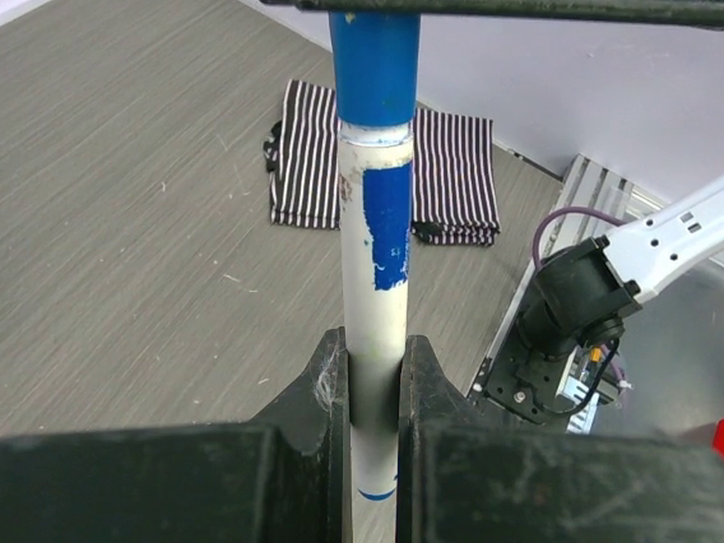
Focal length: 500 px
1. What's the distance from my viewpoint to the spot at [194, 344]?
47.2 centimetres
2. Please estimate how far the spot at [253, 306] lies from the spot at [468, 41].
45.5 centimetres
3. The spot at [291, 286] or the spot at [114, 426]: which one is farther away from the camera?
the spot at [291, 286]
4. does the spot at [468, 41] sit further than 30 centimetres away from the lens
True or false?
true
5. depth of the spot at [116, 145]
56.9 centimetres
